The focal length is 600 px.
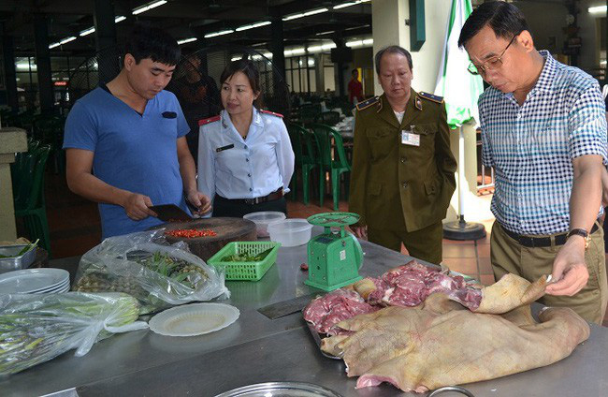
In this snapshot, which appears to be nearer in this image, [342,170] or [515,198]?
[515,198]

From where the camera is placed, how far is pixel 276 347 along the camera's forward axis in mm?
1513

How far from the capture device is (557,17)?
57.9ft

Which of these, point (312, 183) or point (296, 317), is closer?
point (296, 317)

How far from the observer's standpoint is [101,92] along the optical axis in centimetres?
258

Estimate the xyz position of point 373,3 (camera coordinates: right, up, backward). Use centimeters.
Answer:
(62, 172, -531)

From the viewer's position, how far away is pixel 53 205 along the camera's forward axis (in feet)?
26.6

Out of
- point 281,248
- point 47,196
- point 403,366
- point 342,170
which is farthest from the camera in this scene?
point 47,196

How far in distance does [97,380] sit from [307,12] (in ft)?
43.8

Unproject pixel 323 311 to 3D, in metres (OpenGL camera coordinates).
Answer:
(0.05, -0.30, -1.60)

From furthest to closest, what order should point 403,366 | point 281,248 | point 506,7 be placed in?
1. point 281,248
2. point 506,7
3. point 403,366

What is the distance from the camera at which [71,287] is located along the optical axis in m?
1.90

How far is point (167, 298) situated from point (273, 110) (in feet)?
7.90

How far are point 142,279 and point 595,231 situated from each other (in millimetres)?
1517

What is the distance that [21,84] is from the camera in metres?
28.9

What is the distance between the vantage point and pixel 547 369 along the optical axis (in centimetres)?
134

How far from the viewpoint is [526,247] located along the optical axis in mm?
2133

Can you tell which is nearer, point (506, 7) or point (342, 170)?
point (506, 7)

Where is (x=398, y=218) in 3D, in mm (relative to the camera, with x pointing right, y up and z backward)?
(521, -111, -3332)

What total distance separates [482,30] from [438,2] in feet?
11.8

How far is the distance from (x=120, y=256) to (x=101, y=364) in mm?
558

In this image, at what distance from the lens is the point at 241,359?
146 centimetres

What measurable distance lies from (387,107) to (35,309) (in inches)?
87.2
